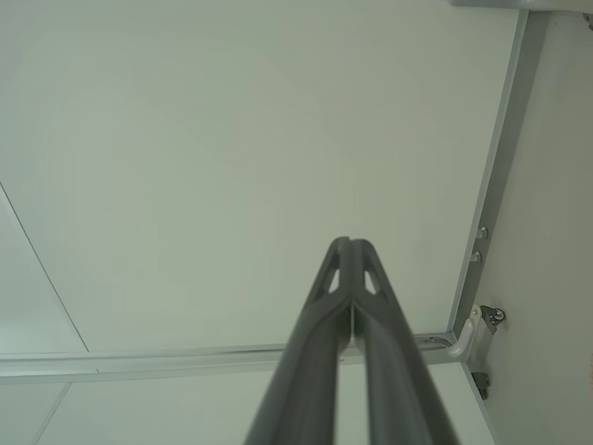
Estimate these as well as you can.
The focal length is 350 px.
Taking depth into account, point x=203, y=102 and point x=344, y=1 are 14.1 inches apart.
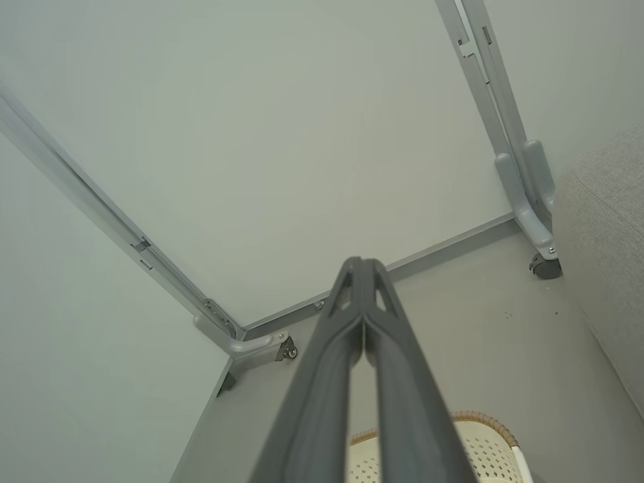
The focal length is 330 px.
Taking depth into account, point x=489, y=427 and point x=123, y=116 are 38.7 inches apart.
